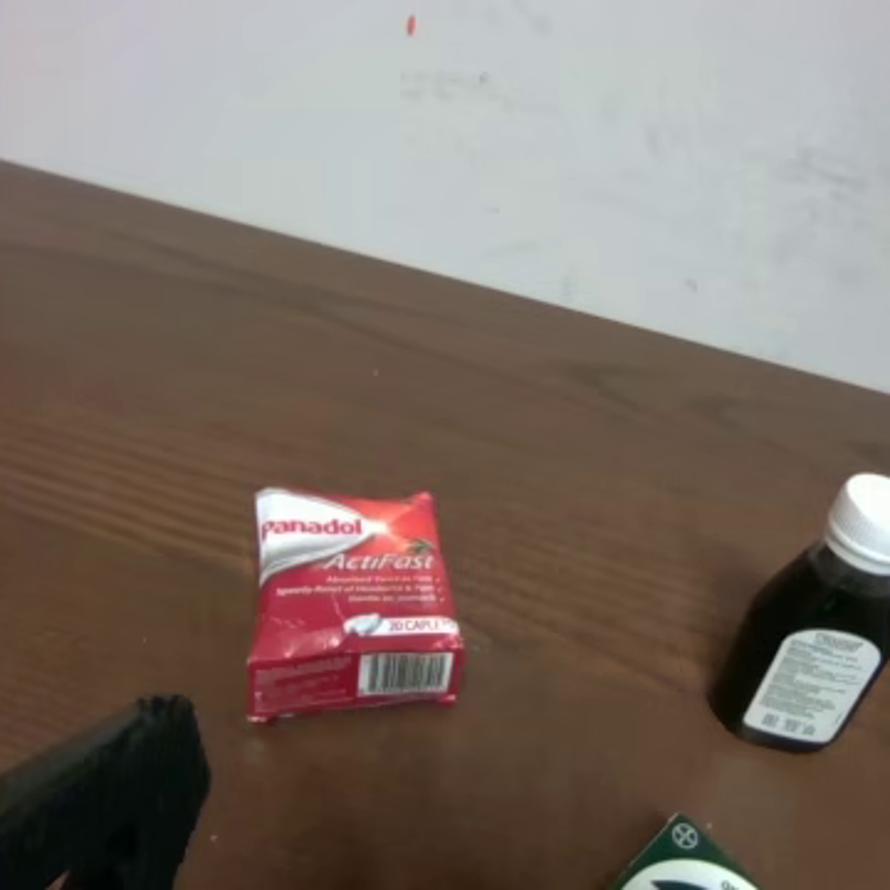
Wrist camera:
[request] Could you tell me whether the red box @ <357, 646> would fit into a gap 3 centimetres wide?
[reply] No.
